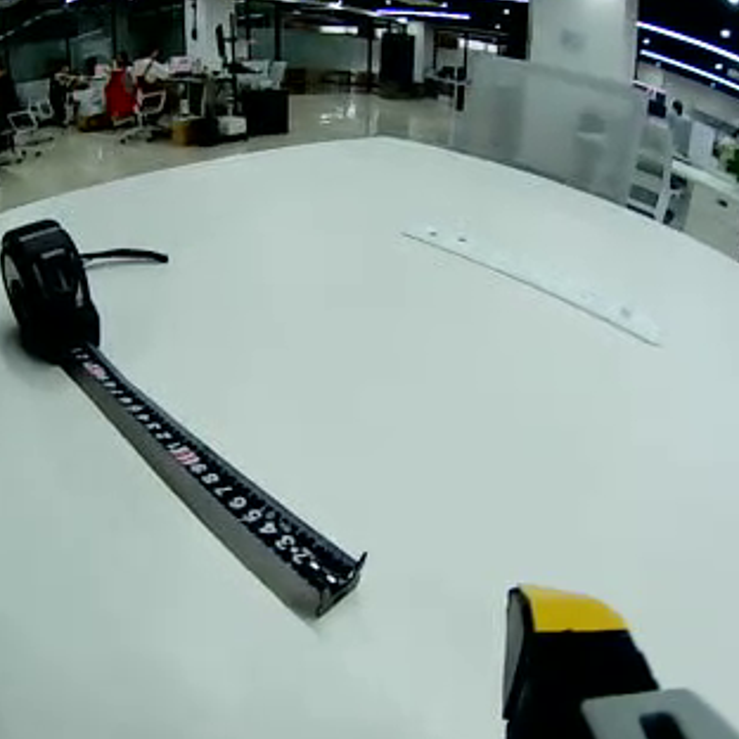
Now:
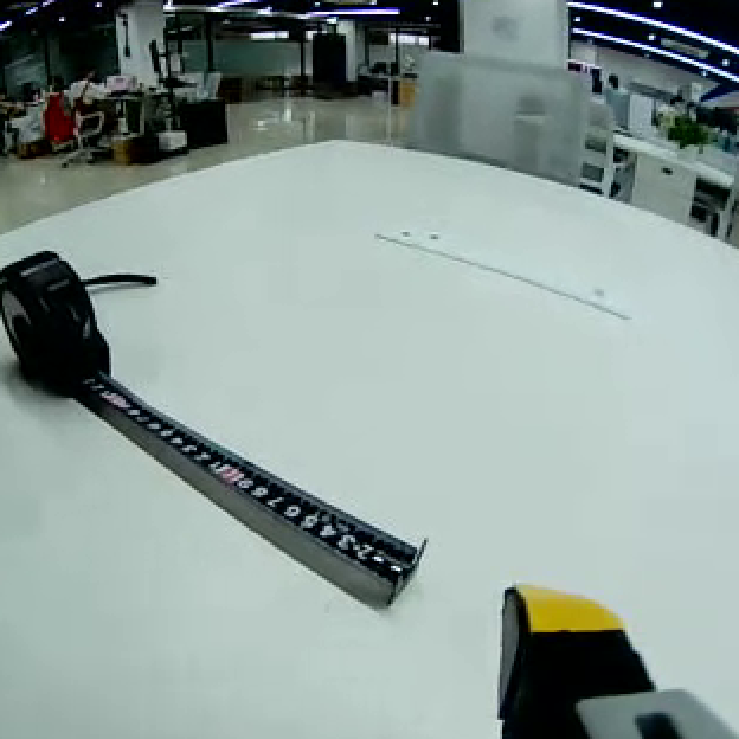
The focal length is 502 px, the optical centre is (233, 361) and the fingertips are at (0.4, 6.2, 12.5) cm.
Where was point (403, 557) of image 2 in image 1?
[340, 568]
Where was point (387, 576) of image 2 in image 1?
[317, 586]
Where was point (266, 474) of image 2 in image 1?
[220, 461]
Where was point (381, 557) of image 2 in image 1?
[318, 564]
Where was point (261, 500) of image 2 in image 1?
[209, 488]
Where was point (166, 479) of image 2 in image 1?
[128, 455]
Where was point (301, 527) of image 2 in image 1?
[243, 520]
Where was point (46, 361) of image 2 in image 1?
[37, 326]
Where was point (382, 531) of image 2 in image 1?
[323, 537]
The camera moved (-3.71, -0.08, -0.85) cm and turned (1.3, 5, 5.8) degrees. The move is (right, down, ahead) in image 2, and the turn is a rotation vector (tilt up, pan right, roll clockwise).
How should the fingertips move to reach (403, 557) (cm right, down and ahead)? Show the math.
In image 1: (340, 568)
Lens distortion: too large to triangulate
Depth ~ 19.1 cm
Right of the camera ~ 7.1 cm
Down from the camera ~ 8.3 cm
Offset = (right, down, depth) - fingertips = (7.1, 8.3, 19.1) - (0.4, 6.2, 12.5) = (6.7, 2.1, 6.6) cm
If I closed now, would that point be between the fingertips? no
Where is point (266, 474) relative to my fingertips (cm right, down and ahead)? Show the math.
In image 1: (220, 461)
Lens distortion: small
With the camera's turn undone = (220, 461) rotated by (-1.3, -5, -5.8) degrees = (187, 476)
Shift in x = 187 - 266 = -79 px
Pixels from centre = 187 - 233 = -46 px
Depth = (focal length * move right - pixels from centre * move ahead) / shift = (502 * (-3.71) - (-46) * (-0.85)) / (-79) = (-1862.42 - 39.1) / (-79) = -1901.52 / (-79) = 24.1 cm
Right of the camera ~ 1.6 cm
Down from the camera ~ 5.6 cm
Offset = (right, down, depth) - fingertips = (1.6, 5.6, 24.1) - (0.4, 6.2, 12.5) = (1.2, -0.6, 11.6) cm
If I closed now, would that point be between the fingertips? no
